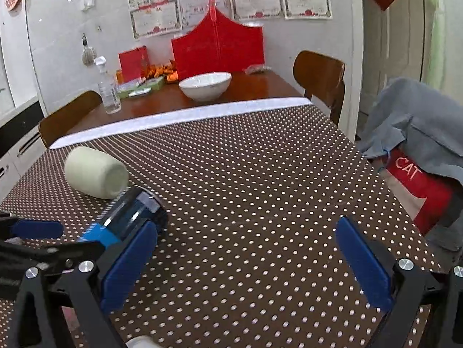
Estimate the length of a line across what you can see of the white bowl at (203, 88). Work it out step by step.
Actual size ≈ 14.4 cm
Edge pixels: (183, 92), (230, 82)
Apparent size = √((230 - 183)² + (92 - 82)²) = 48 px
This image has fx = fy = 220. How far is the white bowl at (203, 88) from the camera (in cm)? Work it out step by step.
Depth = focal length · actual size / apparent size = 220 · 14.4 / 48 = 66.0 cm
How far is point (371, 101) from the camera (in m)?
2.061
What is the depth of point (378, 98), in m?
0.559
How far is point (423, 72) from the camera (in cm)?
139.4
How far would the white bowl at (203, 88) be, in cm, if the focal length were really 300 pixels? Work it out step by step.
Depth = focal length · actual size / apparent size = 300 · 14.4 / 48 = 90.0 cm
